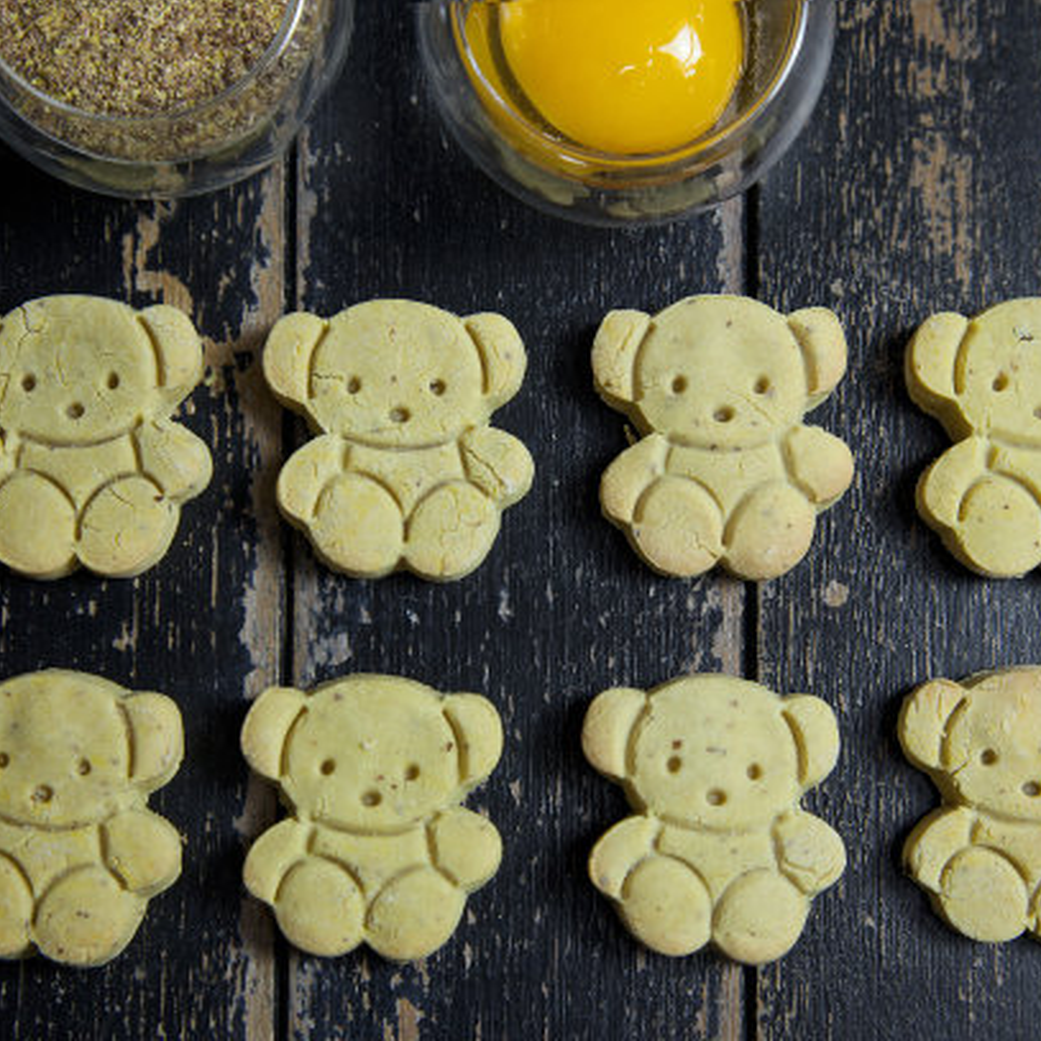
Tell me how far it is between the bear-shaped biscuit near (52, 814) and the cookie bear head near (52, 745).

About 1.2 centimeters apart.

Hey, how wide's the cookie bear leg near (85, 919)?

I'd say 1.9 centimeters.

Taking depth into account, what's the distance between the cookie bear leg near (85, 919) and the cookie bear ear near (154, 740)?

Best guess: 3.2 centimeters.

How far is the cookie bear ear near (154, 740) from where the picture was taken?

The depth is 30.4 centimeters.

